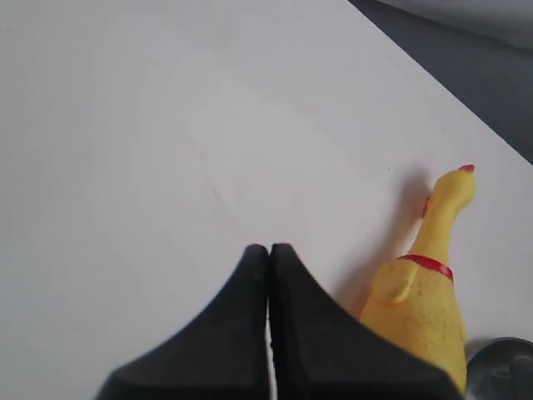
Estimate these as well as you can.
**In which direction and by how much should the end effector translate sideways to align with the chicken at [425, 292]?
1) 12.8 centimetres to the left
2) 12.8 centimetres to the right**
2

**How far does the hand need to go straight ahead to be even with the chicken at [425, 292]?
1) 69.3 centimetres
2) 28.3 centimetres
3) 18.1 centimetres
4) 44.2 centimetres**
3

**What's the vertical misalignment between the gripper heading and the chicken at [425, 292], seen in the wrist cam?
1) 12.9 centimetres up
2) 12.9 centimetres down**
2

